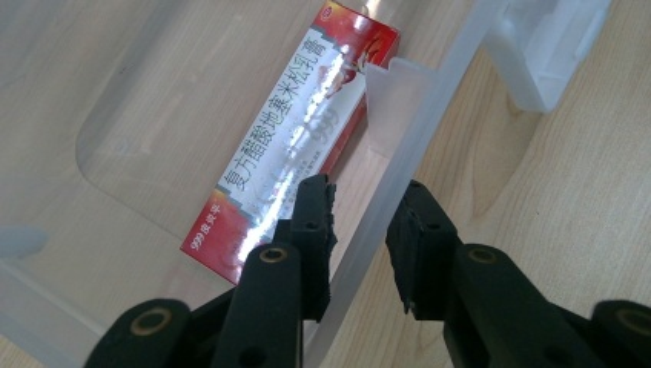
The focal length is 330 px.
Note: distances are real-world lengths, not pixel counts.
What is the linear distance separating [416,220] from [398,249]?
0.040ft

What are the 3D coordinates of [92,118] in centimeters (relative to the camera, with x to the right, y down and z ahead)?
(-14.3, -4.0, 20.2)

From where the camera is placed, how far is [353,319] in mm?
169

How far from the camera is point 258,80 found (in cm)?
19.2

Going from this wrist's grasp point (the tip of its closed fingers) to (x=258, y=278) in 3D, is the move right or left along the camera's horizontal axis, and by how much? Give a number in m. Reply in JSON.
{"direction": "left", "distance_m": 0.023}

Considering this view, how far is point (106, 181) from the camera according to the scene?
7.71 inches

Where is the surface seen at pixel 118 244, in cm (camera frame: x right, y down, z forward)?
(-11.9, 3.5, 19.0)

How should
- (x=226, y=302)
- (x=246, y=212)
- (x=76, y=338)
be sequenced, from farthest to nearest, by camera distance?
(x=76, y=338) → (x=246, y=212) → (x=226, y=302)

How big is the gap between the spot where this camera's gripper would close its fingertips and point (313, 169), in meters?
0.045

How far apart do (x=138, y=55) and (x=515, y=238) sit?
238mm

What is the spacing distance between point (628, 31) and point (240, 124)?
21.1 cm

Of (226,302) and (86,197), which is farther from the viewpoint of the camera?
(86,197)

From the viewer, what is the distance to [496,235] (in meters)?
0.167

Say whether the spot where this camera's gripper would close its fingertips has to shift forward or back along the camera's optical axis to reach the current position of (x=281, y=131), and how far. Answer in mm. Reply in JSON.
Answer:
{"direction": "forward", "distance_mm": 42}

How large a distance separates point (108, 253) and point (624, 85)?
292mm

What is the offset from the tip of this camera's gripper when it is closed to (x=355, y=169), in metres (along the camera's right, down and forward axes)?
(0.006, -0.015, 0.065)

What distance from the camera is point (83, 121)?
0.203 m

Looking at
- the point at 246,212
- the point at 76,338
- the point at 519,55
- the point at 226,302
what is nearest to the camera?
the point at 226,302

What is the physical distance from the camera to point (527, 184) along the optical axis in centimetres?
16.8

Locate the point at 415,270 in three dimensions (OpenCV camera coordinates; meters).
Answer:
(0.021, 0.020, 0.077)

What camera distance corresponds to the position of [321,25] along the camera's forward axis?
16.0cm

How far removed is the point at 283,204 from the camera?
152 mm

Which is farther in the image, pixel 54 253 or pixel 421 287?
pixel 54 253

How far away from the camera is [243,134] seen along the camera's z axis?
18.9 centimetres

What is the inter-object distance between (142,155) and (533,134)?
21.7 centimetres

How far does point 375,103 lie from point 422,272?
92 mm

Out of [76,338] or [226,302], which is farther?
[76,338]
